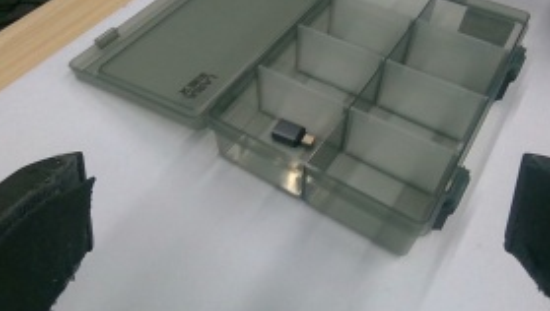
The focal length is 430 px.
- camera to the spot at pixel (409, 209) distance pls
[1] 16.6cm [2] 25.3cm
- 2
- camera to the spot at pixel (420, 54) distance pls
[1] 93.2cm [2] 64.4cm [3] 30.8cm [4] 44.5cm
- 3
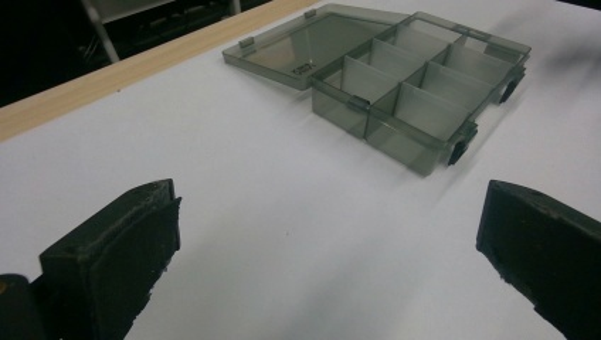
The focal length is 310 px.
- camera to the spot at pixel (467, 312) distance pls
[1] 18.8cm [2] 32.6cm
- 1
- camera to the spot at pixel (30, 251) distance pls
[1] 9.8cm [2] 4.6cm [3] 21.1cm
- 3
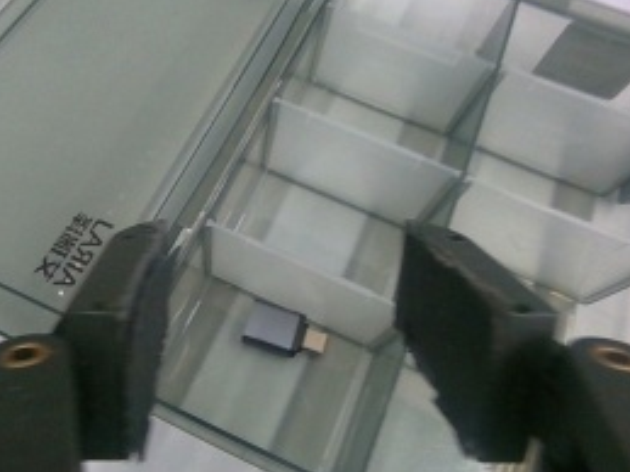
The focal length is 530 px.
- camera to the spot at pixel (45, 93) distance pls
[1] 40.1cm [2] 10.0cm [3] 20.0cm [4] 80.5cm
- 3
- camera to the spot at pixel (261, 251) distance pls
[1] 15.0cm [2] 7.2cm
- 1
